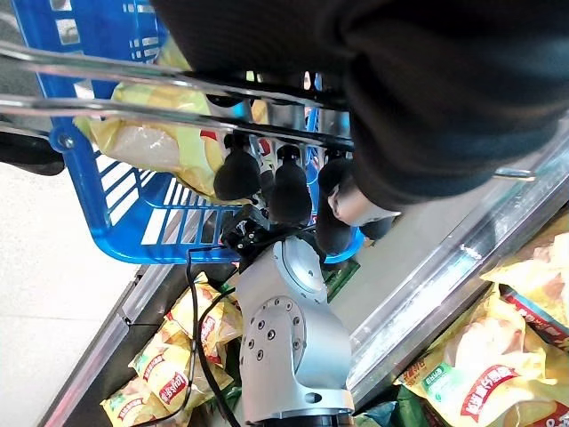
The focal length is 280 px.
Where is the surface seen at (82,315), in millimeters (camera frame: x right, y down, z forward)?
(-683, 281, 913)

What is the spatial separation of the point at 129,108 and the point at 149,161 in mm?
134

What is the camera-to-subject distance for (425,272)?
1.076 ft

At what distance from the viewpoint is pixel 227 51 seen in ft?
0.228

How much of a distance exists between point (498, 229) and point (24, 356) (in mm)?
1329

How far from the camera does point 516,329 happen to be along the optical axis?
35.5cm

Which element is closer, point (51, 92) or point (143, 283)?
point (51, 92)

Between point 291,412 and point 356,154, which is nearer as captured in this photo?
point 356,154

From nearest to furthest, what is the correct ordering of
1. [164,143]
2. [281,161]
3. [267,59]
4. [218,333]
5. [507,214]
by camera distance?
[267,59]
[281,161]
[164,143]
[507,214]
[218,333]

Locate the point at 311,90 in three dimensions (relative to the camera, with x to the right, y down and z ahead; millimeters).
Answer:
(7, -49, 98)

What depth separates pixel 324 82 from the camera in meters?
0.101

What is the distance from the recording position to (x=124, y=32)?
21.6 centimetres

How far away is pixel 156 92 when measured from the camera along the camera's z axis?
0.655 ft

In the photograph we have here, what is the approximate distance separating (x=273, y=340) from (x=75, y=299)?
98.5 centimetres

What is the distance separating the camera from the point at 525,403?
33.5cm

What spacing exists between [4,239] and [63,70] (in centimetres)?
88.4

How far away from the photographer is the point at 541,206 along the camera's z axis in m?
0.300

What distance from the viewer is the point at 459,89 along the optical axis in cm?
4.6

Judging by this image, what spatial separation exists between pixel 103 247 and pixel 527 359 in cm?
48.8

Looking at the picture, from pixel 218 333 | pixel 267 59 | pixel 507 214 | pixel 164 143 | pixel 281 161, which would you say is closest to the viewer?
pixel 267 59

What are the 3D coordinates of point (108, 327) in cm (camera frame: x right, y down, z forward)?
(-57.4, 30.8, 87.6)

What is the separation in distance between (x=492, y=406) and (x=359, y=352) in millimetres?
187

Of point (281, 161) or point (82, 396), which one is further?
point (82, 396)
